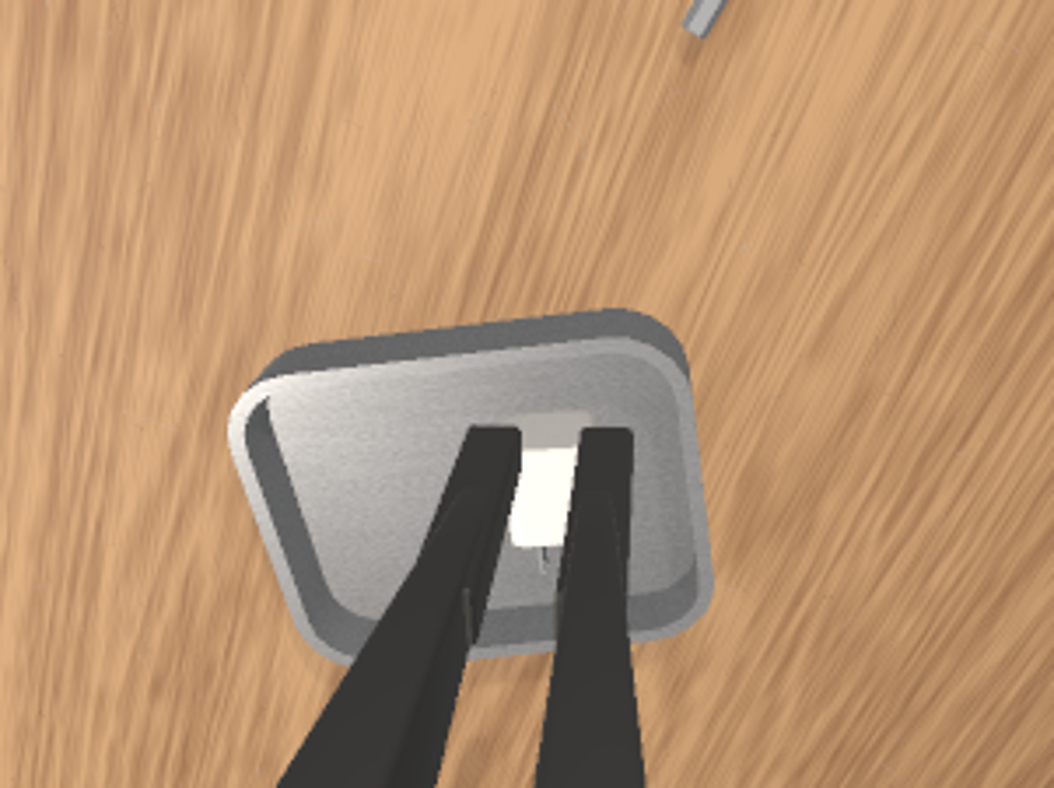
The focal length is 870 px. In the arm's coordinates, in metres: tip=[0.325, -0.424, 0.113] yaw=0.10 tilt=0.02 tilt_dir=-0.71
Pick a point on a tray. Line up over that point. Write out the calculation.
Tray: at (400, 439)
Where the gripper would land: (592, 210)
Gap right in the picture: about -0.057 m
Gap up in the picture: about -0.071 m
Picture right, in the arm's axes = (cos(yaw), sin(yaw)) = (cos(0.10), sin(0.10)) = (0.995, 0.100)
Picture up, in the arm's axes = (-sin(yaw), cos(yaw)) = (-0.100, 0.995)
Move = gap right * picture right + gap up * picture up = -0.057 * (0.995, 0.100) + (-0.071) * (-0.100, 0.995) = (-0.050, -0.076) m
Goal = tip + move = (0.325, -0.424) + (-0.050, -0.076) = (0.275, -0.500) m
Length of the move = sqrt((-0.050)^2 + (-0.076)^2) = 0.091 m
Lined up already (within 0.02 m)? 0.091 >= 0.02, so no
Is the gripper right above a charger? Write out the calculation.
Charger: at (544, 478)
Where the gripper would land: (592, 210)
Gap right in the picture: about -0.012 m
Gap up in the picture: about -0.069 m
Picture right, in the arm's axes = (cos(yaw), sin(yaw)) = (cos(0.10), sin(0.10)) = (0.995, 0.100)
Picture up, in the arm's axes = (-sin(yaw), cos(yaw)) = (-0.100, 0.995)
Move = gap right * picture right + gap up * picture up = -0.012 * (0.995, 0.100) + (-0.069) * (-0.100, 0.995) = (-0.005, -0.070) m
Goal = tip + move = (0.325, -0.424) + (-0.005, -0.070) = (0.320, -0.494) m
Length of the move = sqrt((-0.005)^2 + (-0.070)^2) = 0.070 m
Lined up (within 0.02 m)? 0.070 >= 0.02, so no
